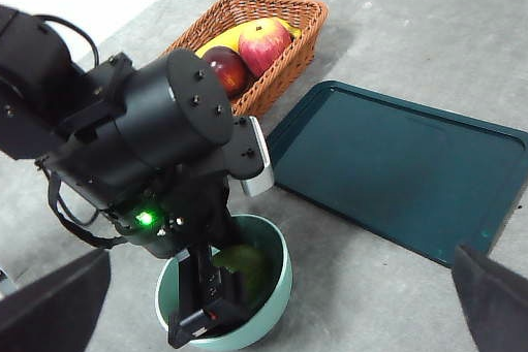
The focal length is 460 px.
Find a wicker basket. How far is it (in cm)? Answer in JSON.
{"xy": [289, 59], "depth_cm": 56.4}
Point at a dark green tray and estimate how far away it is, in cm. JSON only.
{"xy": [398, 167], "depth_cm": 47.8}
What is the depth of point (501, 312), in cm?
9.8
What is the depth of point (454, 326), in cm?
36.6
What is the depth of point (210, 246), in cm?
36.2
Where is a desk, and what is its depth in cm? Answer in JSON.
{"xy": [438, 27], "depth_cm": 62.5}
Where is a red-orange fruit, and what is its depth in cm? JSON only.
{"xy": [264, 41], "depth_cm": 57.9}
